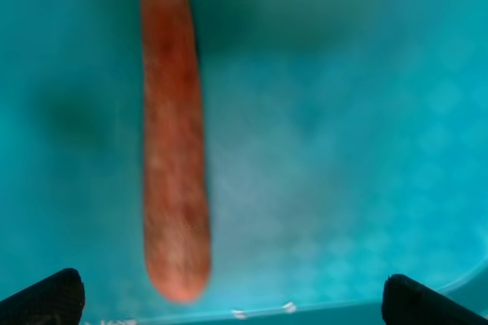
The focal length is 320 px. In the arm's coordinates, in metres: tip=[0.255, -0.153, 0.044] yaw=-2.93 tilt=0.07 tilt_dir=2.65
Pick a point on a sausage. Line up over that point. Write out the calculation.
Sausage: at (176, 218)
Going straight down, the gripper lands at: (227, 198)
Error right in the image ≈ -0.019 m
Error up in the image ≈ 0.008 m (as if seen from straight overhead; perspective puts the point's pixel below the landing spot)
Image right, in the arm's axes = (cos(yaw), sin(yaw)) = (cos(-2.93), sin(-2.93)) = (-0.978, -0.210)
Image up, in the arm's axes = (-sin(yaw), cos(yaw)) = (0.210, -0.978)
Move = error right × image right + error up × image up = -0.019 × (-0.978, -0.210) + 0.008 × (0.210, -0.978) = (0.020, -0.004) m
New position = tip + move = (0.255, -0.153) + (0.020, -0.004) = (0.275, -0.157) m
Length of the move = √(0.020² + (-0.004)²) = 0.02040 m
Already lined up (within 0.02 m)? 0.02040 ≥ 0.02, so no
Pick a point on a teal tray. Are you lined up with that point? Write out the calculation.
Teal tray: at (372, 95)
Going straight down, the gripper lands at: (227, 198)
Error right in the image ≈ 0.055 m
Error up in the image ≈ 0.046 m
Image right, in the arm's axes = (cos(yaw), sin(yaw)) = (cos(-2.93), sin(-2.93)) = (-0.978, -0.210)
Image up, in the arm's axes = (-sin(yaw), cos(yaw)) = (0.210, -0.978)
Move = error right × image right + error up × image up = 0.055 × (-0.978, -0.210) + 0.046 × (0.210, -0.978) = (-0.044, -0.057) m
New position = tip + move = (0.255, -0.153) + (-0.044, -0.057) = (0.211, -0.210) m
Length of the move = √((-0.044)² + (-0.057)²) = 0.072 m
Lined up (within 0.02 m)? 0.072 ≥ 0.02, so no
